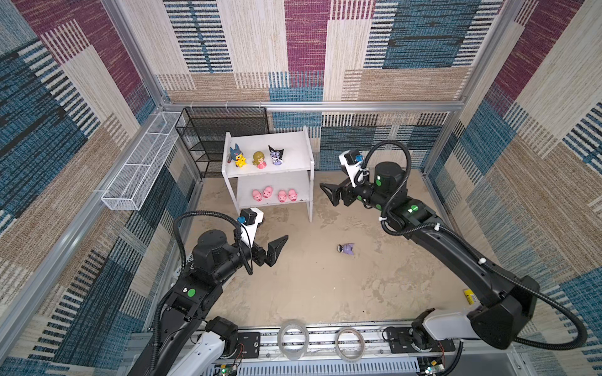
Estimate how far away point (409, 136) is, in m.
1.121
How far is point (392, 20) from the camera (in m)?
0.752
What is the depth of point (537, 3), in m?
0.668
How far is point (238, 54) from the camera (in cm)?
82.0
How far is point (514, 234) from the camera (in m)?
0.751
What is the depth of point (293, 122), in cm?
105.5
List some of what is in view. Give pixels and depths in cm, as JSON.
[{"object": "black purple bat toy", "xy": [276, 154], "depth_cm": 74.9}, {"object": "olive green figure toy", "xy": [258, 156], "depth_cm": 75.3}, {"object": "yellow blue pokemon toy", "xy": [236, 155], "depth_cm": 74.9}, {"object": "white wire mesh basket", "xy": [128, 189], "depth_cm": 71.7}, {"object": "black wire mesh rack", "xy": [204, 129], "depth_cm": 106.4}]
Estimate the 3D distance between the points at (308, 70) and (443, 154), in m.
0.745
